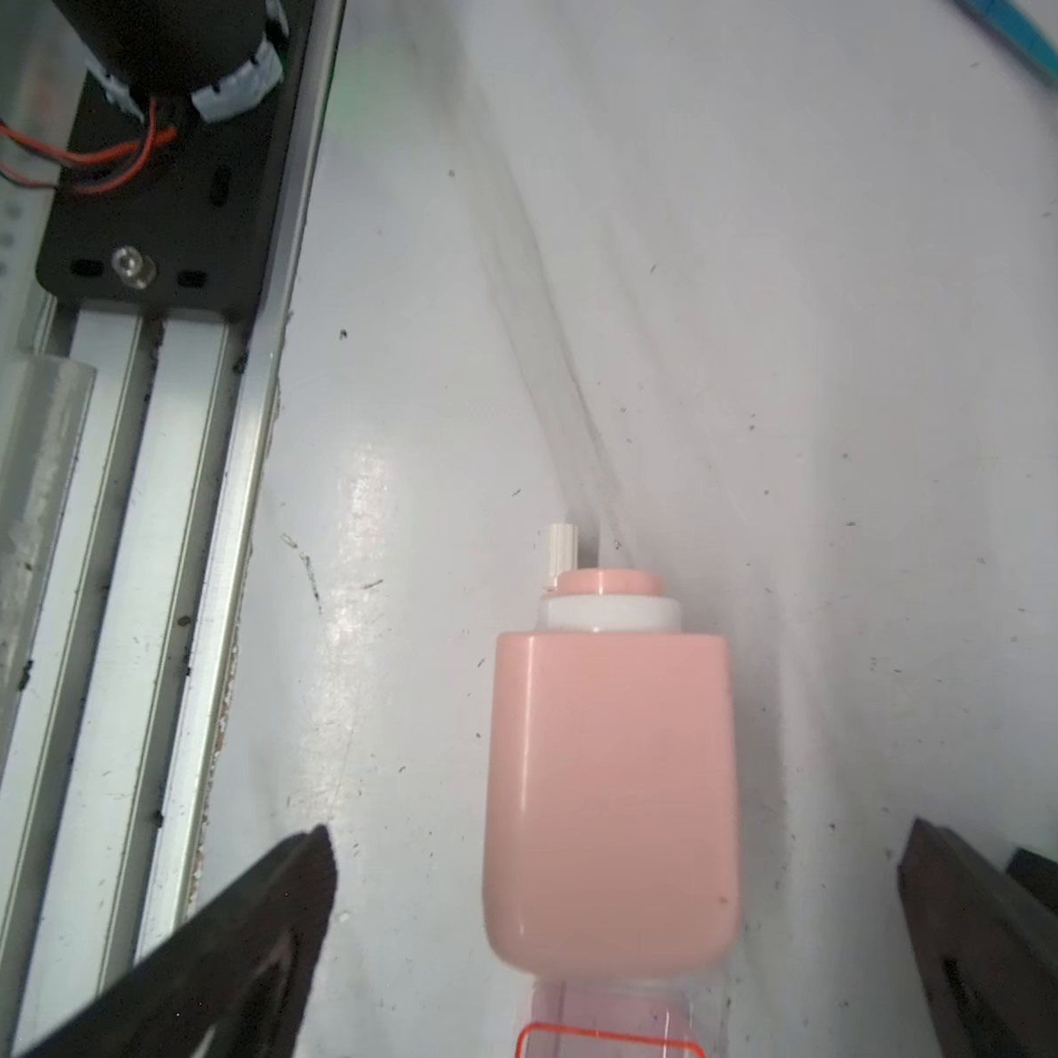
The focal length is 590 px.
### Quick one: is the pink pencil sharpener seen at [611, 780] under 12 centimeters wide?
yes

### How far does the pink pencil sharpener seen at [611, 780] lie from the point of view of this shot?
Somewhere near 12.1 centimeters.

